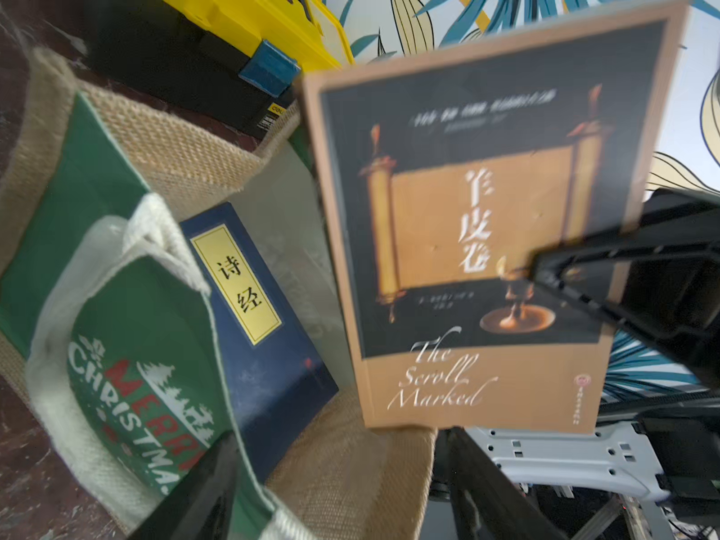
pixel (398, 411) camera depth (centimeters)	20.4
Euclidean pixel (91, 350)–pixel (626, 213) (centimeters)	27.6
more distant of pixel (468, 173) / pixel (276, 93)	pixel (276, 93)
